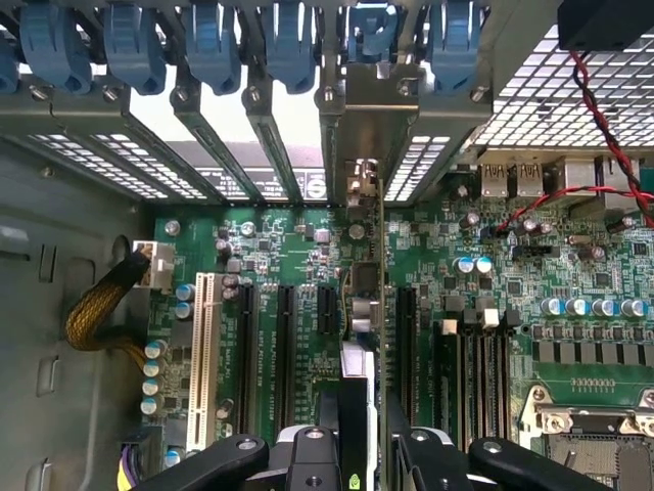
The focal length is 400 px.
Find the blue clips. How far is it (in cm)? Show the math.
Position in the image: (214, 46)
Opposite edges: (186, 51), (236, 45)
Apparent span = √((236 − 186)² + (51 − 45)²) = 50 px
Actual span ≈ 1.2 cm
Distance from the camera = focal length × actual span / apparent span = 400 × 1.2 / 50 = 9.6 cm
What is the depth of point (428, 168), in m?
0.154
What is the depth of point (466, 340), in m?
0.201
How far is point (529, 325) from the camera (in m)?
0.208
